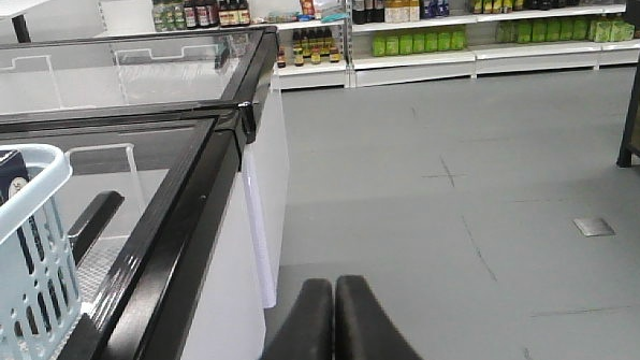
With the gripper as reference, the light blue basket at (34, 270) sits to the left.
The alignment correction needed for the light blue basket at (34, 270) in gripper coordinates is 0.224 m left and 0.144 m down.
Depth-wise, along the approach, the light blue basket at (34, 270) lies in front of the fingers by 0.261 m.
